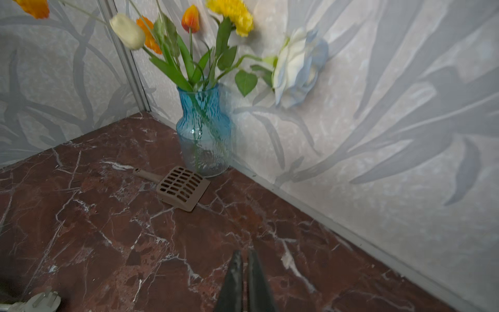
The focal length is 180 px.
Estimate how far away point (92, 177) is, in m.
0.43
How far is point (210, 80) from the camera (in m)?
0.33
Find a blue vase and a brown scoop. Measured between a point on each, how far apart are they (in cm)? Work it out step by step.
Blue vase: at (203, 135), depth ≈ 39.3 cm
Brown scoop: at (181, 188), depth ≈ 38.4 cm
Difference in the image plane ≈ 11.9 cm
Depth difference = 39.3 − 38.4 = 0.9 cm
Distance = √(difference in the image plane² + depth difference²) = √(11.9² + 0.9²) = 11.9 cm
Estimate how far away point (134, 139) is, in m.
0.54
